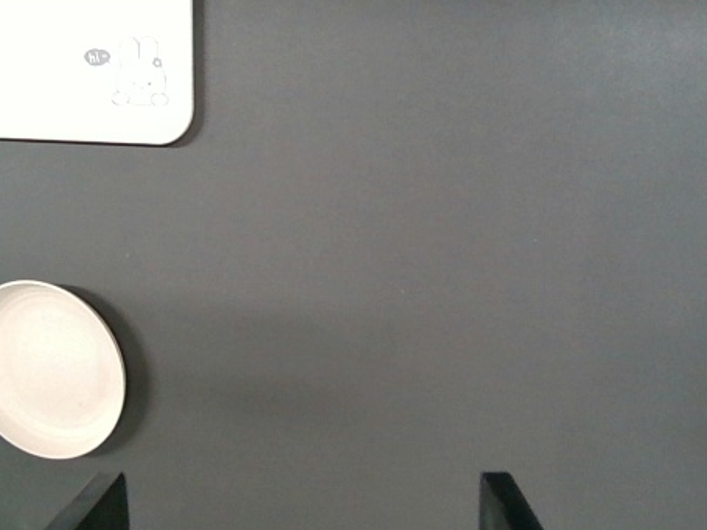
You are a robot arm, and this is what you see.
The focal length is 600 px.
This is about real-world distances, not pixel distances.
### Q: distance between point 174,235 and point 468,195?
0.285 meters

### What's the depth to point 302,201?
0.561 meters

### From where this photo was taken, how far away is point 300,162?
0.555 meters

### distance from camera to point 218,30?
0.548 meters

### Between point 300,162 and point 302,201, how far is it?
0.036 meters

### Along the viewing direction, how far away is point 174,235?
0.590 meters

### From this vantage point, how far off is point 167,319?
0.607 meters

